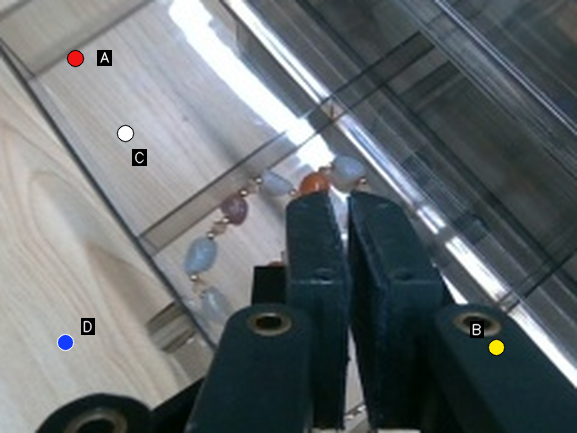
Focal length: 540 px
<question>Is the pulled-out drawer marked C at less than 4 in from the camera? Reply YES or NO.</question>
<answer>NO</answer>
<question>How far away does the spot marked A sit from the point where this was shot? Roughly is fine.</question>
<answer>10 in</answer>
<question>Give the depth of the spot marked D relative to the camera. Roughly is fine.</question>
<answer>8 in</answer>
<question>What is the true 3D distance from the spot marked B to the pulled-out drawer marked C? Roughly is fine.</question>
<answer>8 in</answer>
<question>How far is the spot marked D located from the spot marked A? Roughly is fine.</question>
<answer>5 in</answer>
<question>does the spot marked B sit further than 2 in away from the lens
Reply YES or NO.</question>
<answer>YES</answer>
